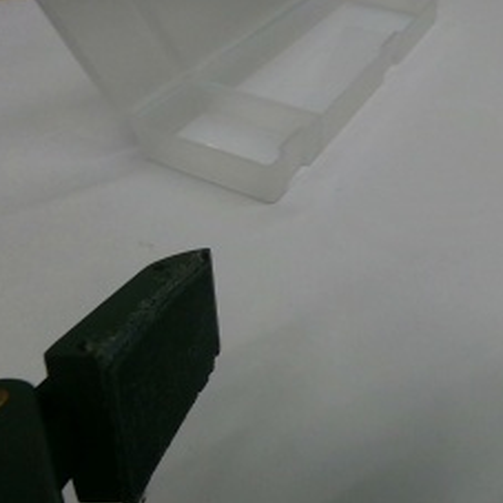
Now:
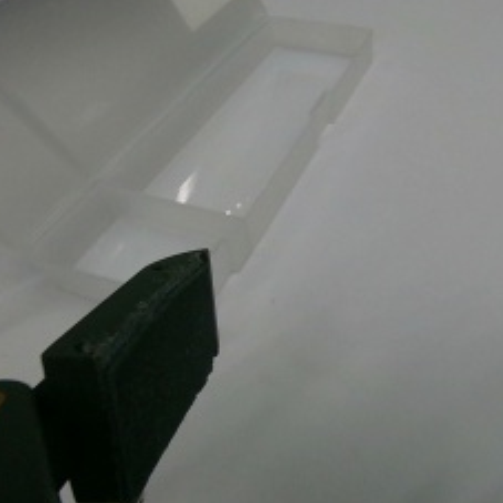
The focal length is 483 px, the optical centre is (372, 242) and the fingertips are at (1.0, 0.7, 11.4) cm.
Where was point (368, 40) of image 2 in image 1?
[434, 1]
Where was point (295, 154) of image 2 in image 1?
[367, 76]
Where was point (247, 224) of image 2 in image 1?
[321, 124]
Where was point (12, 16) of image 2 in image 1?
out of view
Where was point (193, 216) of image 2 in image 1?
[277, 110]
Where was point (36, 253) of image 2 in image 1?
[137, 121]
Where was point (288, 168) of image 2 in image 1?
[360, 87]
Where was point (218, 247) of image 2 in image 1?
[294, 136]
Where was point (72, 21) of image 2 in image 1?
out of view
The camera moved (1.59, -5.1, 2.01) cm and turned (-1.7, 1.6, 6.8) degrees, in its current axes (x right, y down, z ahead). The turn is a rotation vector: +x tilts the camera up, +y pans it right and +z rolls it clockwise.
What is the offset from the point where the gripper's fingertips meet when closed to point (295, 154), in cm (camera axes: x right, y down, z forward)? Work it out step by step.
In image 1: (367, 76)
Lens distortion: small
Corrected for the turn = (367, 76) rotated by (1.7, -1.6, -6.8) degrees = (333, 62)
Disparity in y = 62 − 154 = -92 px
Pixels from centre = 62 − 242 = -180 px
Depth = (focal length × move down − pixels from centre × move ahead) ÷ disparity = (483 × (-5.1) − (-180) × 2.01) ÷ (-92) = (-2463.3 − (-361.8)) ÷ (-92) = -2101.5 ÷ (-92) = 22.8 cm
Right of the camera = (x − centre x) × depth ÷ focal length = (295 − 372) × 22.8 ÷ 483 = -3.6 cm
Down from the camera = (y − centre y) × depth ÷ focal length = (154 − 242) × 22.8 ÷ 483 = -4.2 cm
From the fingertips = (right, down, depth) − fingertips = (-3.6, -4.2, 22.8) − (1.0, 0.7, 11.4) = (-4.6, -4.9, 11.4) cm
If I closed now, would that point be between the fingertips? no
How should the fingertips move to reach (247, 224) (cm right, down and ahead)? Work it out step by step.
In image 1: (321, 124)
Lens distortion: small
Corrected for the turn = (321, 124) rotated by (1.7, -1.6, -6.8) degrees = (292, 116)
Disparity in y = 116 − 224 = -108 px
Pixels from centre = 116 − 242 = -126 px
Depth = (focal length × move down − pixels from centre × move ahead) ÷ disparity = (483 × (-5.1) − (-126) × 2.01) ÷ (-108) = (-2463.3 − (-253.26)) ÷ (-108) = -2210.04 ÷ (-108) = 20.5 cm
Right of the camera = (x − centre x) × depth ÷ focal length = (247 − 372) × 20.5 ÷ 483 = -5.3 cm
Down from the camera = (y − centre y) × depth ÷ focal length = (224 − 242) × 20.5 ÷ 483 = -0.8 cm
From the fingertips = (right, down, depth) − fingertips = (-5.3, -0.8, 20.5) − (1.0, 0.7, 11.4) = (-6.3, -1.5, 9.1) cm
If I closed now, would that point be between the fingertips? no
